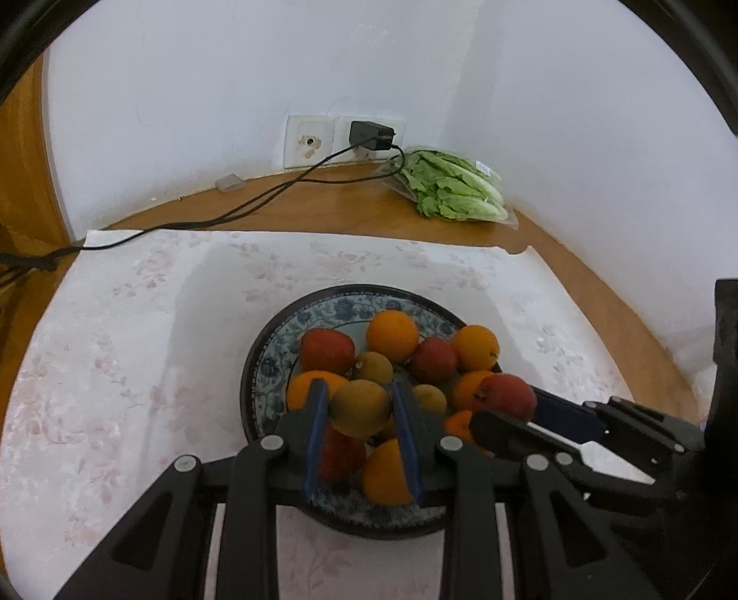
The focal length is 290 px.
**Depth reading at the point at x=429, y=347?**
7 inches

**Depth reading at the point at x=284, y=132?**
14 inches

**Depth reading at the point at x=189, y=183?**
12 inches

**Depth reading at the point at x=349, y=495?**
5 inches

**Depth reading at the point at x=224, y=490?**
2 inches

